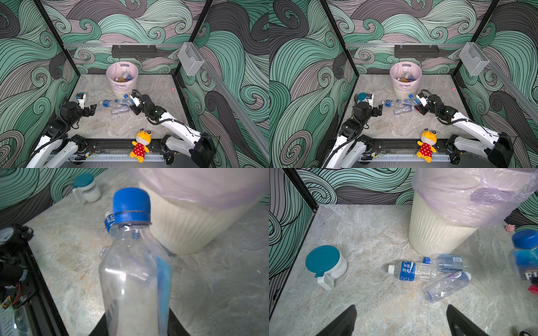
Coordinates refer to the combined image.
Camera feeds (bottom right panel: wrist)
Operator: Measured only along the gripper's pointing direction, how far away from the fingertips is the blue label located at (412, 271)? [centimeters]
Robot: Roughly 18.3 cm ahead of the tips.
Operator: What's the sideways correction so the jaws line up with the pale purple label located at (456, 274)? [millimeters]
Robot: 191 mm right, approximately.
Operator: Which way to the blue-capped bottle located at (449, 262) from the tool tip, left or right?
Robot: Right, that's it.
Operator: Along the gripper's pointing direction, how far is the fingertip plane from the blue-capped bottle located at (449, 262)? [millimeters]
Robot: 228 mm ahead.
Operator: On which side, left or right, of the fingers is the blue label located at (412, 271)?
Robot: It's right for the blue label located at (412, 271).
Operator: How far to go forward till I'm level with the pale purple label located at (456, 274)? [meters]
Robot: I'd say 0.197 m.
